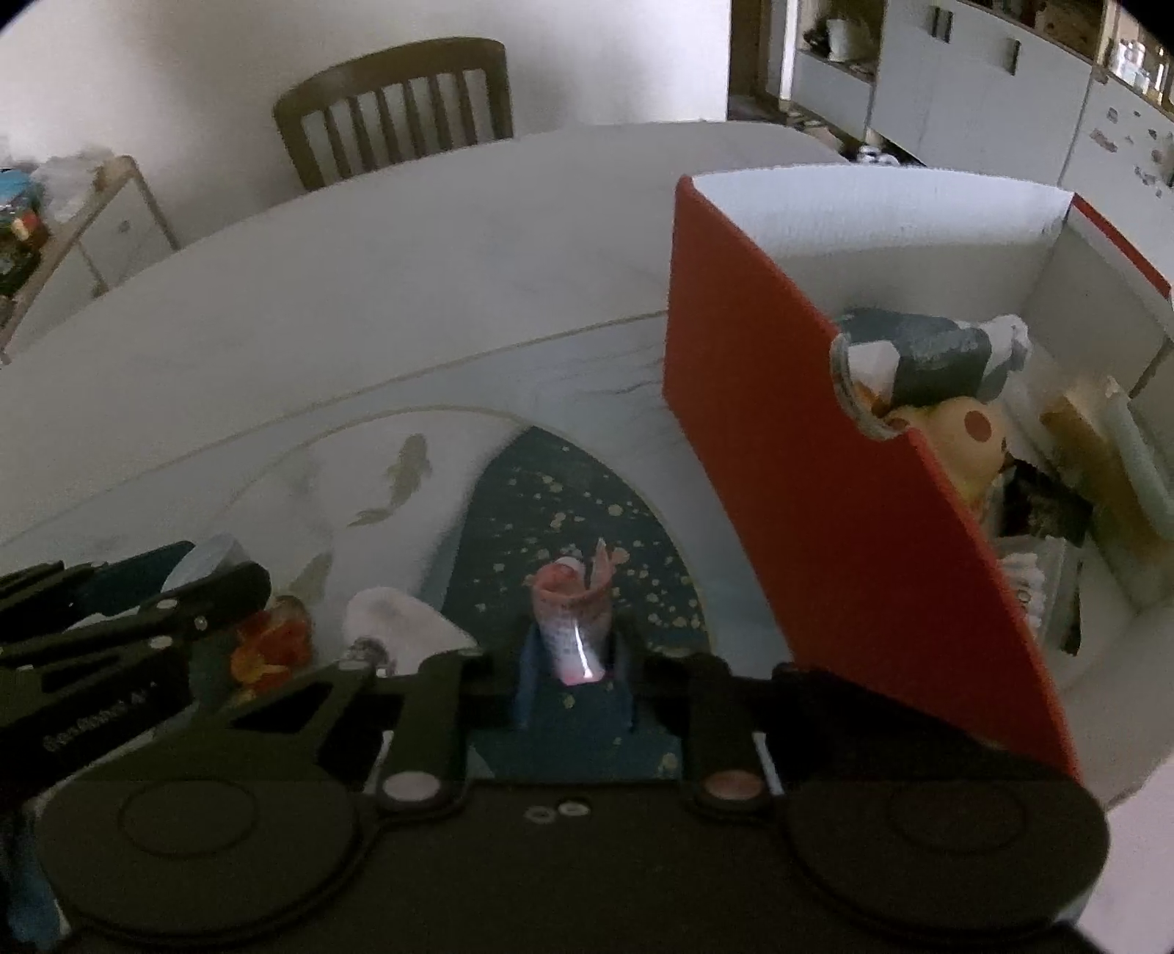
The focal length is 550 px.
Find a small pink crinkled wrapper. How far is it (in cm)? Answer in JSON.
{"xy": [572, 610], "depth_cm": 13.2}
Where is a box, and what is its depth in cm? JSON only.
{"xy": [878, 574], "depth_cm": 11.7}
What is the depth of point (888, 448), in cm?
10.3
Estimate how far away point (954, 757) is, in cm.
5.3
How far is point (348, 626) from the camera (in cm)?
16.7
